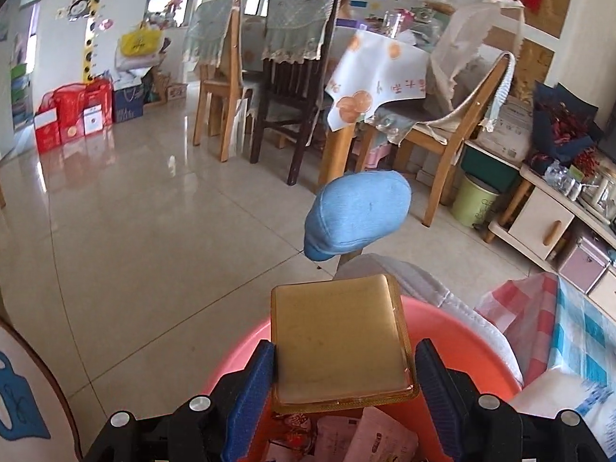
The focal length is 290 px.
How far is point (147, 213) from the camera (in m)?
0.982
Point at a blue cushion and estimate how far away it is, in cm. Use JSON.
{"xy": [361, 207], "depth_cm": 44.1}
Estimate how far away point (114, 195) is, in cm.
101.4
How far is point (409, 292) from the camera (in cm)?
29.6
